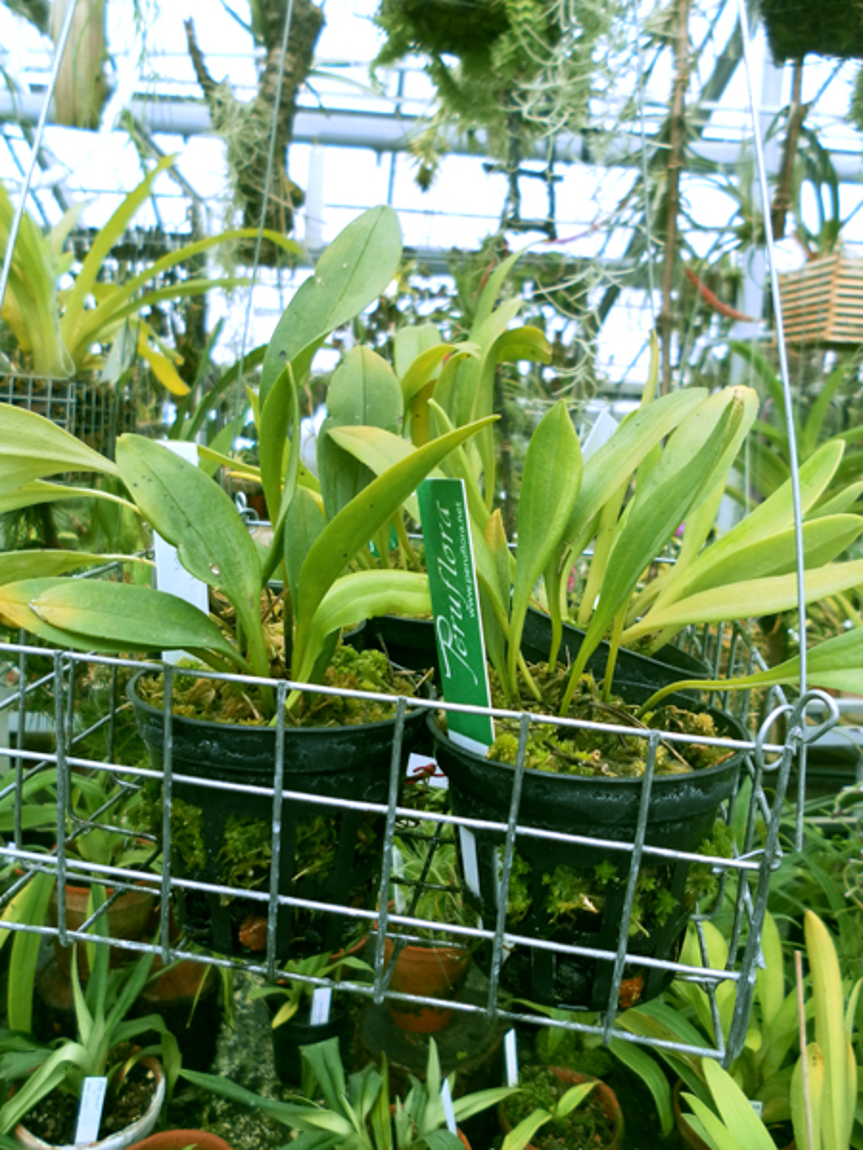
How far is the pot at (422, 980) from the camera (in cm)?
96.1
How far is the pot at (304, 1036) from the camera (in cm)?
95.9
